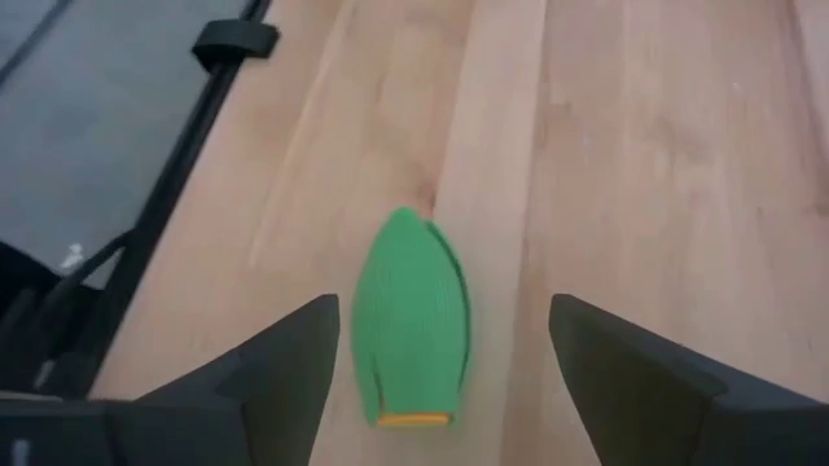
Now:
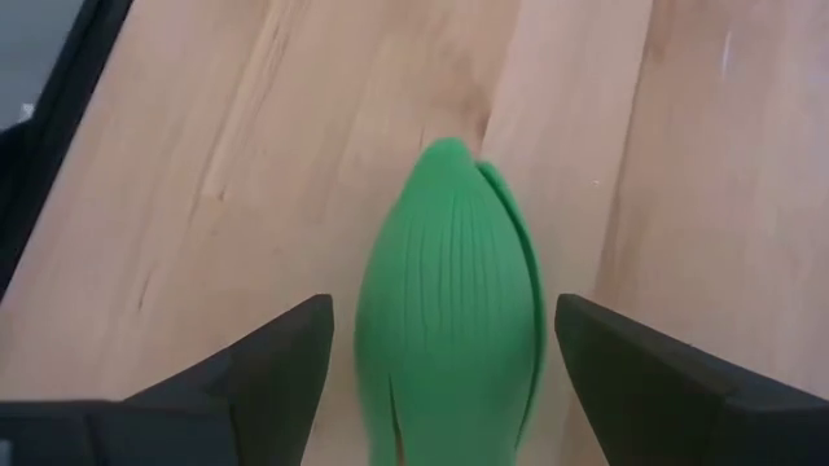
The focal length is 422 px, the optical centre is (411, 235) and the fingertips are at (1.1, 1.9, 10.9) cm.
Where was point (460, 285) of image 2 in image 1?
[416, 298]
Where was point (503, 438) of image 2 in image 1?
[453, 385]
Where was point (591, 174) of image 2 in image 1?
[507, 222]
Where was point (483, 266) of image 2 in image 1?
[430, 286]
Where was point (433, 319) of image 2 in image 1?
[399, 319]
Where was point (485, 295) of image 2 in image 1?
[432, 302]
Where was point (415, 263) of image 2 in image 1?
[385, 288]
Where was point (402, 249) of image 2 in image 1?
[376, 280]
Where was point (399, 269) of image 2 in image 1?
[375, 293]
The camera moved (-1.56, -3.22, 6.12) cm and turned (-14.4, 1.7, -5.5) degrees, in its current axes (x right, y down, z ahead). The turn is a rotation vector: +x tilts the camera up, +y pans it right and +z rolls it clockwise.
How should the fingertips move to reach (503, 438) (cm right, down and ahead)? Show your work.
Same point in image 1: (453, 385)
Lens distortion: small
Corrected for the turn = (453, 385) rotated by (14.4, -1.7, 5.5) degrees = (430, 276)
Parallax in y = 276 - 438 = -162 px
Pixels from centre = 276 - 235 = 41 px
Depth = (focal length * move down - pixels from centre * move ahead) / parallax = (422 * (-3.22) - 41 * 6.12) / (-162) = (-1358.84 - 250.92) / (-162) = -1609.76 / (-162) = 9.9 cm
Right of the camera = (x - centre x) * depth / focal length = (503 - 411) * 9.9 / 422 = 2.2 cm
Down from the camera = (y - centre y) * depth / focal length = (438 - 235) * 9.9 / 422 = 4.8 cm
From the fingertips = (right, down, depth) - fingertips = (2.2, 4.8, 9.9) - (1.1, 1.9, 10.9) = (1.1, 2.9, -1.0) cm
Would closing now pinch that exact spot? no
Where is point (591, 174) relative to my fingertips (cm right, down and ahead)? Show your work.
Same point in image 1: (507, 222)
Lens distortion: small
Corrected for the turn = (507, 222) rotated by (14.4, -1.7, 5.5) degrees = (503, 122)
Parallax in x = 503 - 591 = -88 px
Pixels from centre = 503 - 411 = 92 px
Depth = (focal length * move right - pixels from centre * move ahead) / parallax = (422 * (-1.56) - 92 * 6.12) / (-88) = (-658.32 - 563.04) / (-88) = -1221.36 / (-88) = 13.9 cm
Right of the camera = (x - centre x) * depth / focal length = (591 - 411) * 13.9 / 422 = 5.9 cm
Down from the camera = (y - centre y) * depth / focal length = (174 - 235) * 13.9 / 422 = -2.0 cm
From the fingertips = (right, down, depth) - fingertips = (5.9, -2.0, 13.9) - (1.1, 1.9, 10.9) = (4.8, -3.9, 3.0) cm
Would closing now pinch that exact spot? no
